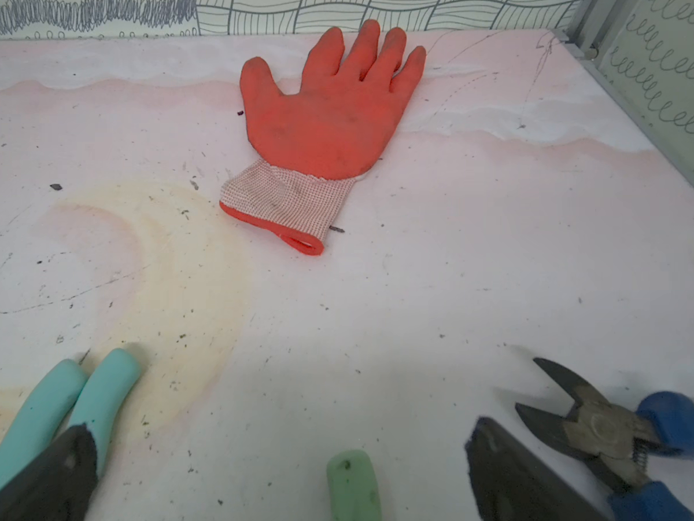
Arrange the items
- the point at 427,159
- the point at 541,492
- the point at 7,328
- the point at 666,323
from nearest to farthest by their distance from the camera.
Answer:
1. the point at 541,492
2. the point at 7,328
3. the point at 666,323
4. the point at 427,159

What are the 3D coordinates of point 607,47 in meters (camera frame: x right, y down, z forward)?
(0.252, -0.200, 0.425)

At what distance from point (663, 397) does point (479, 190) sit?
0.411 ft

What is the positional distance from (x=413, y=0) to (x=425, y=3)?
0.01 meters

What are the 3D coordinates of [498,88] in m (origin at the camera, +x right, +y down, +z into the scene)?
(0.116, -0.128, 0.325)

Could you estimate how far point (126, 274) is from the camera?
19.1 cm

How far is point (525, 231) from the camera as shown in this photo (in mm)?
242

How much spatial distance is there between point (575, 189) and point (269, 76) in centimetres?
21.7

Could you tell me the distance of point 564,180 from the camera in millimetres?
271

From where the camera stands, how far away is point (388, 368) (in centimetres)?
18.5

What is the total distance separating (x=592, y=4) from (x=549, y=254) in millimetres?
317

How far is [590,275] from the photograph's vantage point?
23.0 cm

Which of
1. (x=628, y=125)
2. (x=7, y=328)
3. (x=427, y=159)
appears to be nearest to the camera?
(x=7, y=328)

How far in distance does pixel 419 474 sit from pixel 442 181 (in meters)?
0.16

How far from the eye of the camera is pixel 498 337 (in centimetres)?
20.2

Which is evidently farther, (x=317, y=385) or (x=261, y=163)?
(x=261, y=163)

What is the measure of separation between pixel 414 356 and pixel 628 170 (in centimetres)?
19.8

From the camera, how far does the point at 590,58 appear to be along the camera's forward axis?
42.8 cm

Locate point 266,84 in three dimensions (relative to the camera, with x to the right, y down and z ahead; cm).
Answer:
(-6.1, -12.5, 27.9)

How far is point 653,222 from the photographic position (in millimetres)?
258

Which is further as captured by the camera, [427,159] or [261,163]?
[427,159]

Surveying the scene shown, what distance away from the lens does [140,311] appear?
181 mm

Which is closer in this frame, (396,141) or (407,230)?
(407,230)
